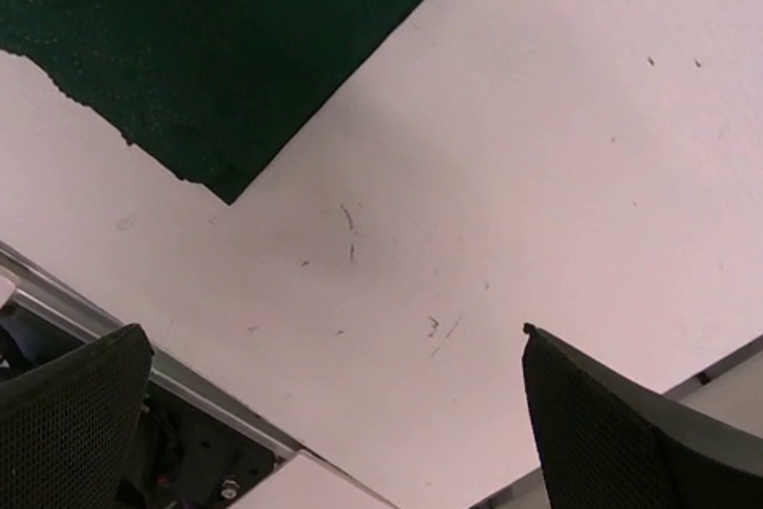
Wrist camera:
Quick check: fingertips to the dark green cloth at (x=197, y=5), along the approach axis, how far?
A) 63 mm
B) 103 mm
C) 169 mm
C) 169 mm

Which way should I jog the tool to line it up with the dark green cloth at (x=197, y=5), left or right?
A) left
B) right
A) left

